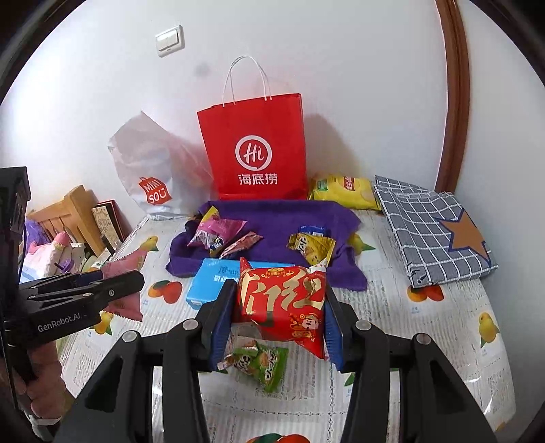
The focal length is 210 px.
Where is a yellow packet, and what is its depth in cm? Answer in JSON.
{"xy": [315, 248], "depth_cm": 35.4}
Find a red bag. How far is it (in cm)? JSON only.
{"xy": [254, 139], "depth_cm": 41.3}
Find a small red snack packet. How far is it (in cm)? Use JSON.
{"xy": [284, 300], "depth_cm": 9.6}
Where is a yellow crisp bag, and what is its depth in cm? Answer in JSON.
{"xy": [353, 193], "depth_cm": 49.0}
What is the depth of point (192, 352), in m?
0.065
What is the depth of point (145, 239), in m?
0.492
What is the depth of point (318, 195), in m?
0.492
